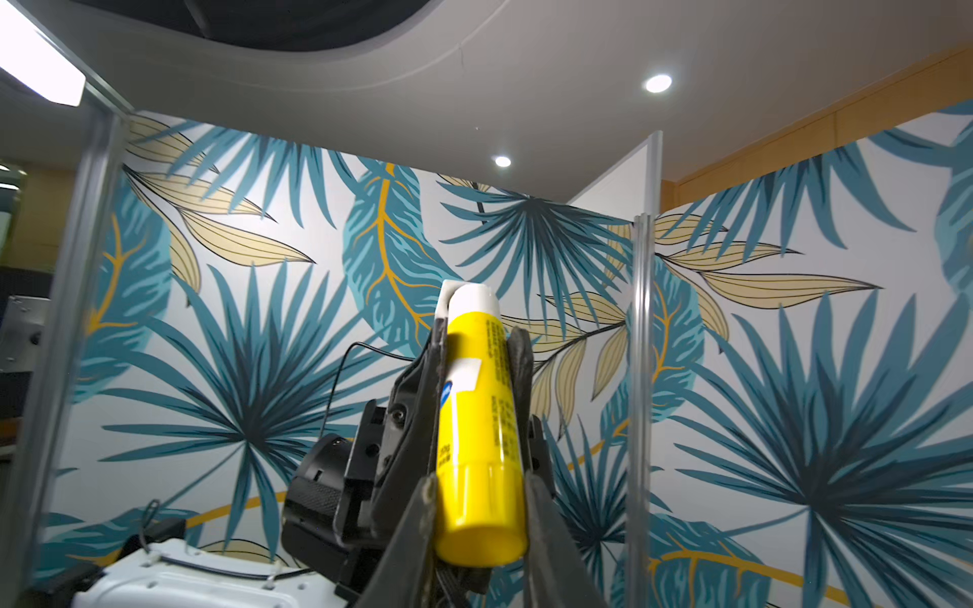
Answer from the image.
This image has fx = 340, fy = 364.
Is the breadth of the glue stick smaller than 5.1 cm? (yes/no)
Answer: Yes.
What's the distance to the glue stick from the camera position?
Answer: 9.6 cm, roughly.
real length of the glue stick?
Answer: It's 9.1 cm long.
